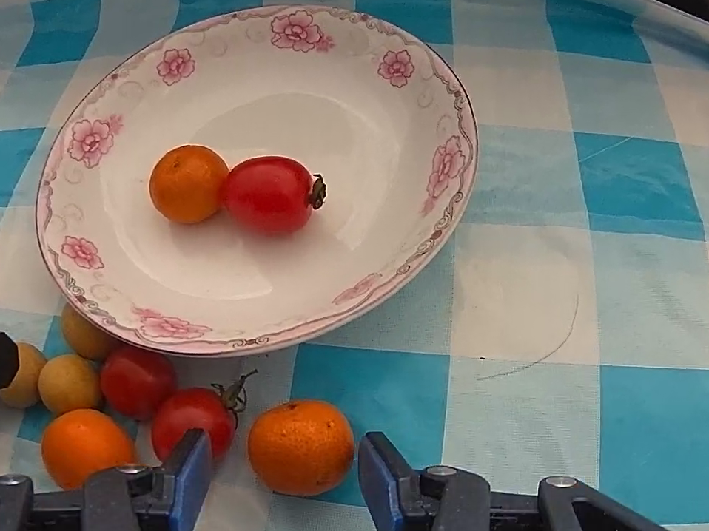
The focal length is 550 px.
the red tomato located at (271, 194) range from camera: 20.0 cm
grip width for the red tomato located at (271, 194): 3.5 cm
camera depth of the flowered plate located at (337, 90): 24.3 cm
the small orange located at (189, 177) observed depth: 20.9 cm
